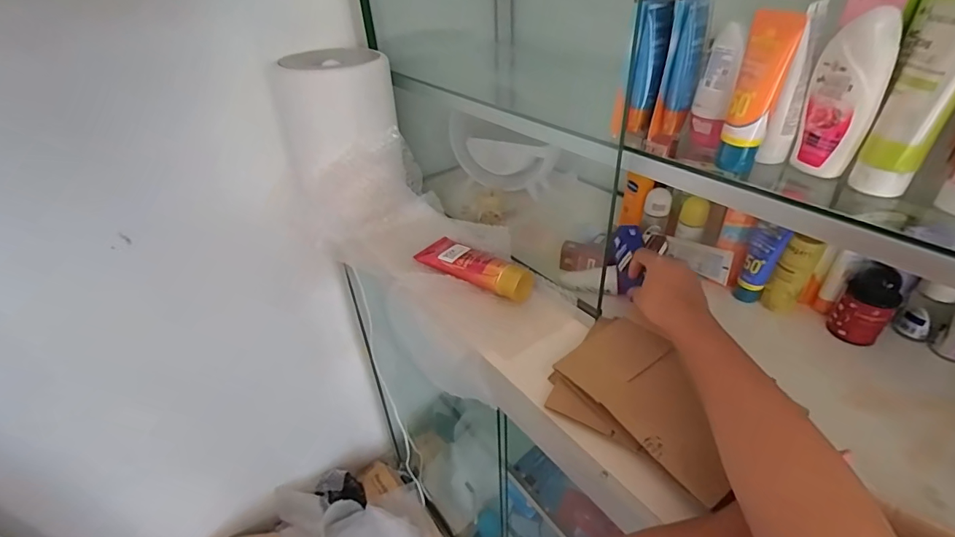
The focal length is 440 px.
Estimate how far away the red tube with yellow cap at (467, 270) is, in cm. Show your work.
Edges: (425, 247), (531, 291)
Real size ~ 17.3 cm
Size in the image = sqrt((531 - 425)**2 + (291 - 247)**2) = 115 px
Depth = focal length * real size / size in the image = 440 * 17.3 / 115 = 66.2 cm
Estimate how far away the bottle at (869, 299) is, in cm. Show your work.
Edges: (887, 265), (845, 342)
Real size ~ 10.7 cm
Size in the image = sqrt((887 - 845)**2 + (342 - 265)**2) = 88 px
Depth = focal length * real size / size in the image = 440 * 10.7 / 88 = 53.5 cm
